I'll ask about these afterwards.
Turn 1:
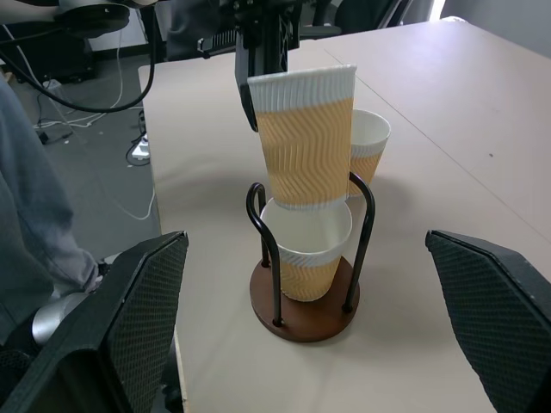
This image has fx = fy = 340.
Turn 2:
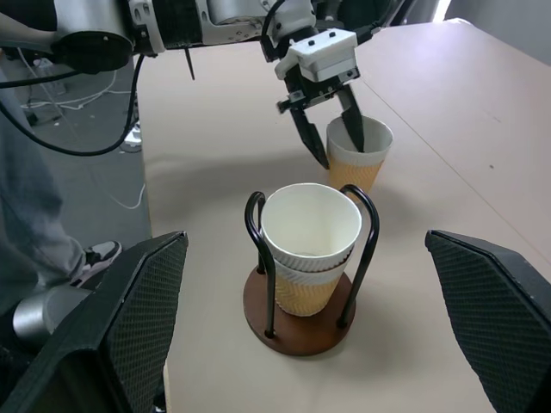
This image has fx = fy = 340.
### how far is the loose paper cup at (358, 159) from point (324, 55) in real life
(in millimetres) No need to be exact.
106 millimeters.

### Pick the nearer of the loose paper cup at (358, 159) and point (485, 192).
The loose paper cup at (358, 159).

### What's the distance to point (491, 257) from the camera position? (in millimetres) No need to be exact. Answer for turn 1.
77 millimeters.

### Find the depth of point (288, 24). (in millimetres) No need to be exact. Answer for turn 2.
327 millimeters.

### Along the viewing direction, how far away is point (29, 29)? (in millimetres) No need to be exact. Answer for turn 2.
274 millimeters.

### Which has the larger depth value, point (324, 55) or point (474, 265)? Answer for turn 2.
Point (324, 55).

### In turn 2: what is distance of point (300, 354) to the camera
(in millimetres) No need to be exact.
281 millimeters.

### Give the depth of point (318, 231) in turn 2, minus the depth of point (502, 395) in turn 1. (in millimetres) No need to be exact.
206 millimeters.

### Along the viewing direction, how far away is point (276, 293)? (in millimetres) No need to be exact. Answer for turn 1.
265 millimeters.

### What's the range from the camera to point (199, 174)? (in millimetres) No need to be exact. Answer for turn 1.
449 millimeters.

